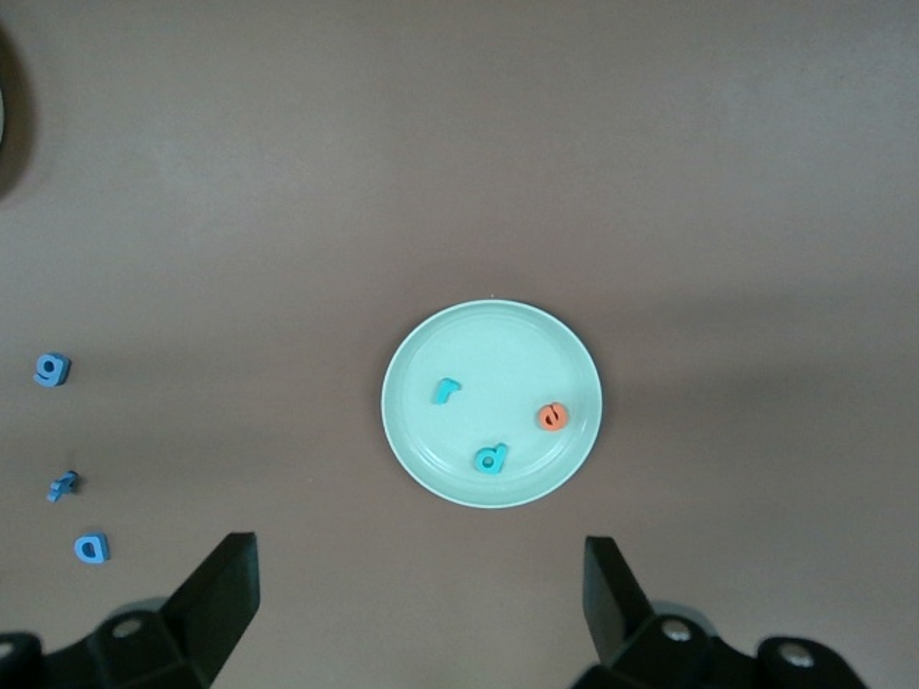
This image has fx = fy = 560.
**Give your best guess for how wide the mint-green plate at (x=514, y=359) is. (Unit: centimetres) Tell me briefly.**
For the mint-green plate at (x=514, y=359), the width is 19.8cm.

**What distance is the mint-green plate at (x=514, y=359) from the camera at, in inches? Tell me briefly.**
The camera sees the mint-green plate at (x=514, y=359) at a depth of 20.1in.

